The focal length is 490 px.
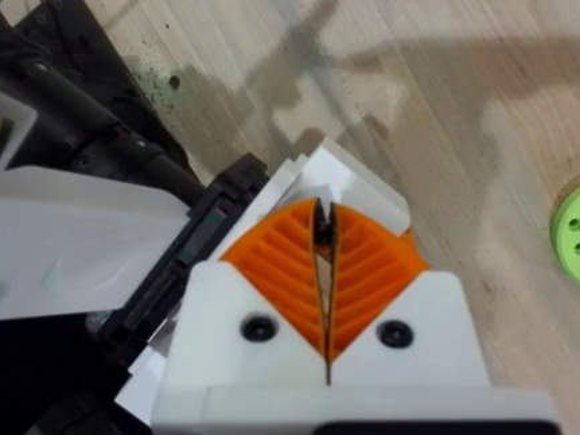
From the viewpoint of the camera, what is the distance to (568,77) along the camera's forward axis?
0.333 meters

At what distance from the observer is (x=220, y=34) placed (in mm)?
380

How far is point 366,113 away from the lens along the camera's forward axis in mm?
372

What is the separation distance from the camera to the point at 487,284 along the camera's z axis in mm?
388

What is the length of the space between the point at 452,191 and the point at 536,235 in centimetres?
7.2

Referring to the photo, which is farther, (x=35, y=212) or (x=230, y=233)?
(x=230, y=233)

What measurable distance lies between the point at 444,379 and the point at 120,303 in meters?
0.153

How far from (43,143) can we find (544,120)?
0.319 meters

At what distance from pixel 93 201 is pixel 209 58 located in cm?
24.8

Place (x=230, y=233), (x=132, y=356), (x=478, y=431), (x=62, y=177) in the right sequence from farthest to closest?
(x=132, y=356)
(x=230, y=233)
(x=62, y=177)
(x=478, y=431)

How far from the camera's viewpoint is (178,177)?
8.90 inches

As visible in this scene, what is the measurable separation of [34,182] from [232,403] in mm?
98

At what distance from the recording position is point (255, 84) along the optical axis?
1.262 ft

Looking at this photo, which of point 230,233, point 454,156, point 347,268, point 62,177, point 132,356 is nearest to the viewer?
point 347,268

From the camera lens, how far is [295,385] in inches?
4.12

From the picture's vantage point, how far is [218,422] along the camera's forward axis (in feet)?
0.313

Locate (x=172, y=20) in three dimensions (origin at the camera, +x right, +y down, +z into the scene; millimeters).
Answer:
(-91, -154, 386)

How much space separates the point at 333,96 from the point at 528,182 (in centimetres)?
16.1

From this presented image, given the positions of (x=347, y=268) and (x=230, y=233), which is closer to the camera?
(x=347, y=268)

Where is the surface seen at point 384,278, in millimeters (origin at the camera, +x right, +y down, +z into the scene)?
(26, 17, 137)

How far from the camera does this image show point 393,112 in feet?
1.204

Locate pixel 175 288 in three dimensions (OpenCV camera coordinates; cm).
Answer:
(-5.1, 3.2, 22.4)
